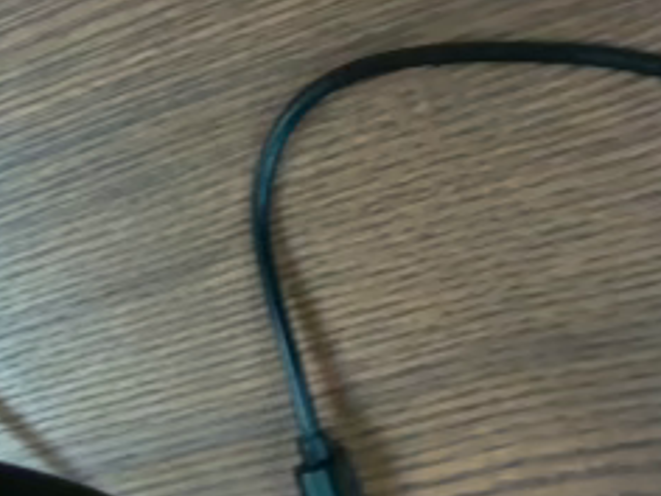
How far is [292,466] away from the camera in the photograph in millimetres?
167

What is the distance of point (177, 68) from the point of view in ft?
0.55

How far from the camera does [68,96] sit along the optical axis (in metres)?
0.17

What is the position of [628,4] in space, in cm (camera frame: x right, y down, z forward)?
(4.8, -4.0, 15.9)

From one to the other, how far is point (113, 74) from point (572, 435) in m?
0.10

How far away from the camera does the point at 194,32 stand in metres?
0.17

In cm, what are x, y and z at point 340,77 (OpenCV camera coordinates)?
(0.1, -3.0, 16.3)

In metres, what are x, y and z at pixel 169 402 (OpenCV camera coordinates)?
(-0.030, 0.029, 0.169)

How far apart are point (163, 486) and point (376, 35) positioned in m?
0.09

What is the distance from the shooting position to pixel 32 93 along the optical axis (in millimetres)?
170

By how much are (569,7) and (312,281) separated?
0.208 ft

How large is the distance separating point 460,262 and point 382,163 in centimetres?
2.2

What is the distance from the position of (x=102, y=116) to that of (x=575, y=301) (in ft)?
0.30

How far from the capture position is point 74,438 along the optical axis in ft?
0.56

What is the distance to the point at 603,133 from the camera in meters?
0.16

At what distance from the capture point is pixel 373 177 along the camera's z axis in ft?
0.54

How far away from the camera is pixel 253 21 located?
0.541 ft

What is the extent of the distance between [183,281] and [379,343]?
0.04 m
